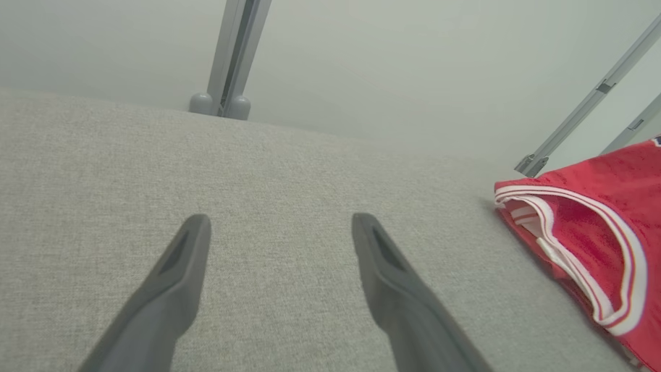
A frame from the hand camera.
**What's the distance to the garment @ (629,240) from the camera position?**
33.1 cm

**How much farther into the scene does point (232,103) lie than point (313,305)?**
42.9 cm

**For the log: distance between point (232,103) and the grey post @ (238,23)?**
14.5 cm

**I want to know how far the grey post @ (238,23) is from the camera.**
53.7 cm

